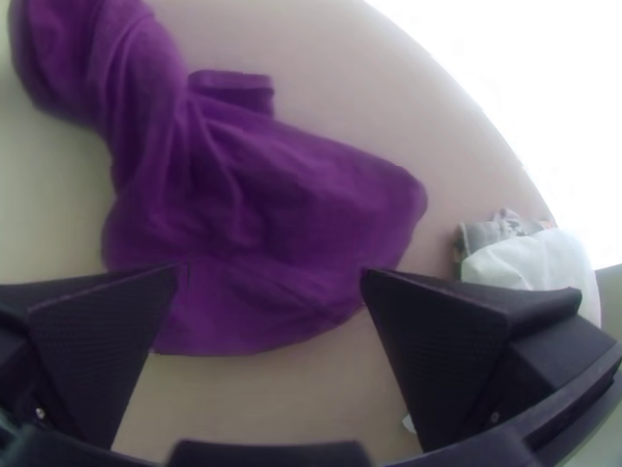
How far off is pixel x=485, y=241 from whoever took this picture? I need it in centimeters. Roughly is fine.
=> Maybe 29 cm.
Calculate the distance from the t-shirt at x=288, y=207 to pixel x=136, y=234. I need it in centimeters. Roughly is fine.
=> Around 12 cm.
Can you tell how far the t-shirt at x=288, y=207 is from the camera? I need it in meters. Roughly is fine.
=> Maybe 0.22 m.
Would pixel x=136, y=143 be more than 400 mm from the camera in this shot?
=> No.
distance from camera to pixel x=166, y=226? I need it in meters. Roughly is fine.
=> It's roughly 0.19 m from the lens.
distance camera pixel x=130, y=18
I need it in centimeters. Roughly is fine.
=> I'd say 16 cm.
